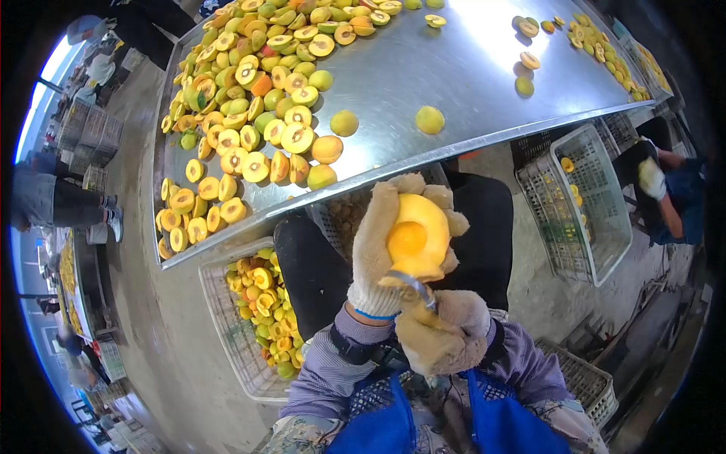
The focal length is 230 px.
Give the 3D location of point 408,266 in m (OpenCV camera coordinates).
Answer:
(0.027, 0.031, 0.146)

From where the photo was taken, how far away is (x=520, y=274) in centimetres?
73.8

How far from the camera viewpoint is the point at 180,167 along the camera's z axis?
521 mm

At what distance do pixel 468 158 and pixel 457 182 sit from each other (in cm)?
35.8

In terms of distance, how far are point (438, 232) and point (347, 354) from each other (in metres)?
0.17

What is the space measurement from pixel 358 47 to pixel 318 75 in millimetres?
147

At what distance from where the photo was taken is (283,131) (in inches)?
17.51

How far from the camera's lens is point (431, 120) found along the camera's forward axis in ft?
1.40

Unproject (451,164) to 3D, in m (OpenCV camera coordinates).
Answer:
(0.315, -0.201, 0.812)

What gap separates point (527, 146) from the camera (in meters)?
0.76

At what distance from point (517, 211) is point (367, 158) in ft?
2.16

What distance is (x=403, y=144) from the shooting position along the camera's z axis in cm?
45.8

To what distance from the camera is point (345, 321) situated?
240mm

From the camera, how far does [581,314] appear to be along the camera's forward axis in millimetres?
641

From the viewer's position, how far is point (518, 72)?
16.71 inches

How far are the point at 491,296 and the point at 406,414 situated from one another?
337mm

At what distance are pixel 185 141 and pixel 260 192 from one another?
1.126 feet

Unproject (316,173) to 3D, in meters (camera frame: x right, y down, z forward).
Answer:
(-0.099, -0.088, 0.446)
